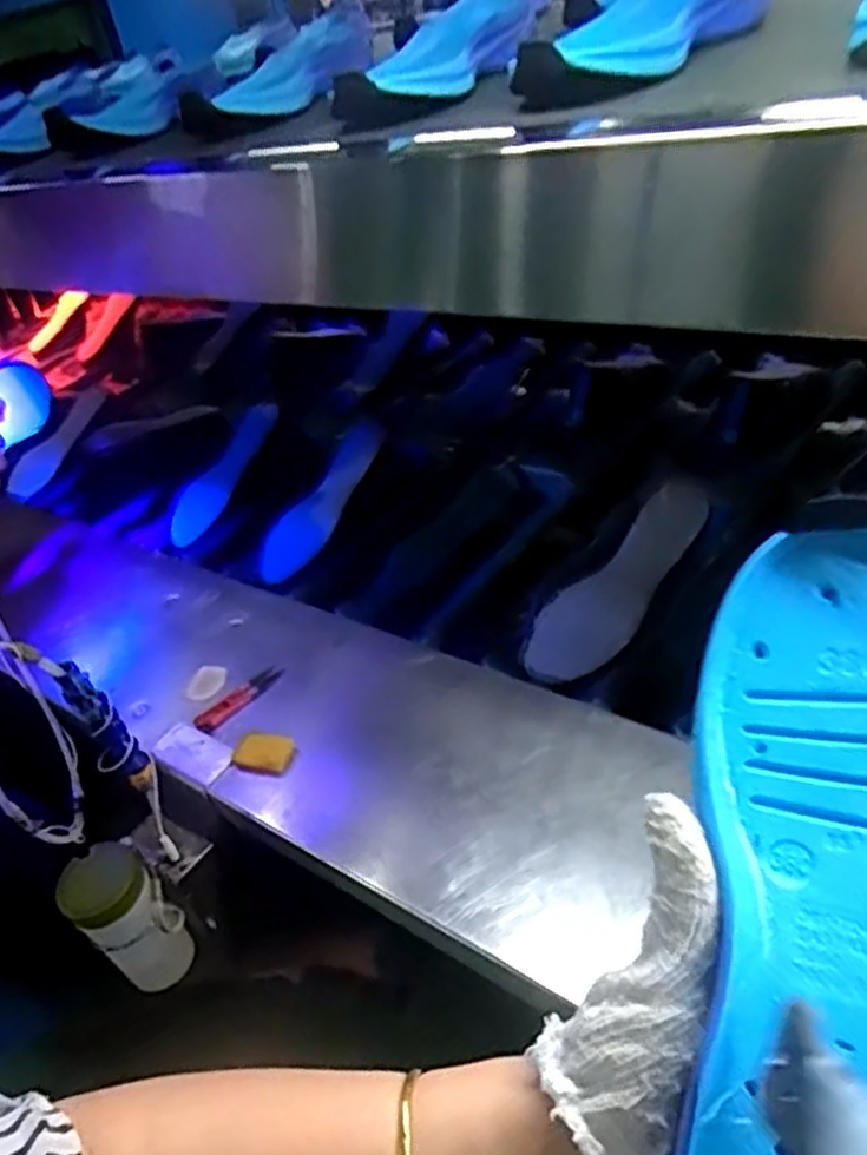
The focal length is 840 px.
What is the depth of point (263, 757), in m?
0.735
